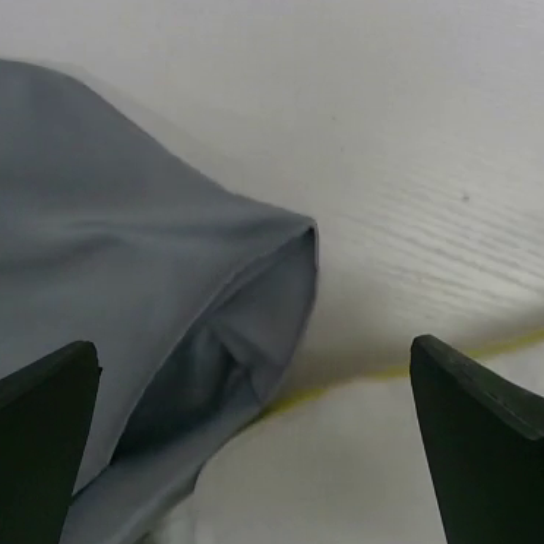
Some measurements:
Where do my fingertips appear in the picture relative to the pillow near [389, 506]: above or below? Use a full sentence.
The fingertips appear above the pillow near [389, 506] in the picture.
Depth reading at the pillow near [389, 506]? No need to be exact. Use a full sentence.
The camera sees the pillow near [389, 506] at a depth of 0.28 meters.
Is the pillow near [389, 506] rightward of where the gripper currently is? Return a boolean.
True
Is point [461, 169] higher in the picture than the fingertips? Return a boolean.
True.
